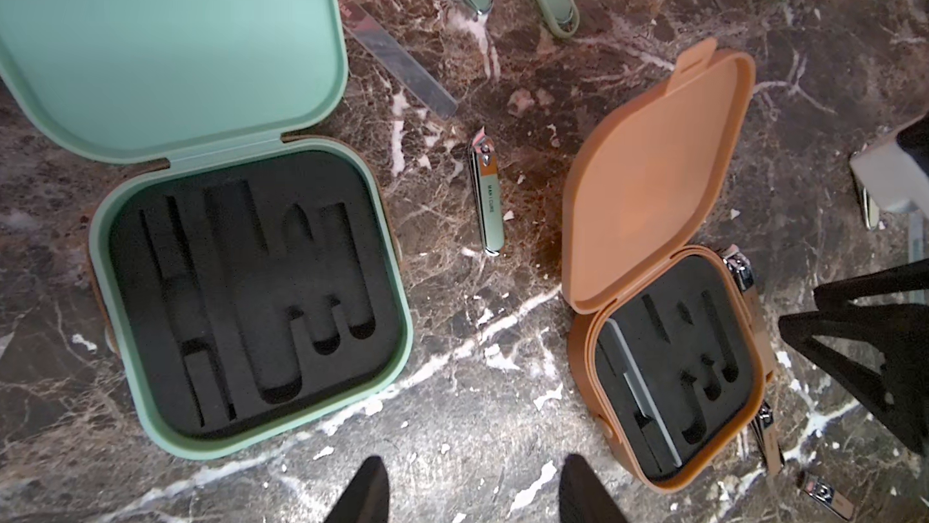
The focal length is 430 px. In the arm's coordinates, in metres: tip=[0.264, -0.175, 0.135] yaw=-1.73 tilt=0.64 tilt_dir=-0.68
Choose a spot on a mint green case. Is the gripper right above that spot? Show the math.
Mint green case: pixel (251, 291)
Where the gripper would land: (389, 374)
Gap right in the picture ≈ -0.056 m
Gap up in the picture ≈ 0.035 m
Picture right, in the arm's axes = (cos(yaw), sin(yaw)) = (cos(-1.73), sin(-1.73)) = (-0.159, -0.987)
Picture up, in the arm's axes = (-sin(yaw), cos(yaw)) = (0.987, -0.159)
Move = gap right × picture right + gap up × picture up = -0.056 × (-0.159, -0.987) + 0.035 × (0.987, -0.159) = (0.043, 0.050) m
New position = tip + move = (0.264, -0.175) + (0.043, 0.050) = (0.307, -0.125) m
Length of the move = √(0.043² + 0.050²) = 0.066 m
Lined up (within 0.02 m)? 0.066 ≥ 0.02, so no
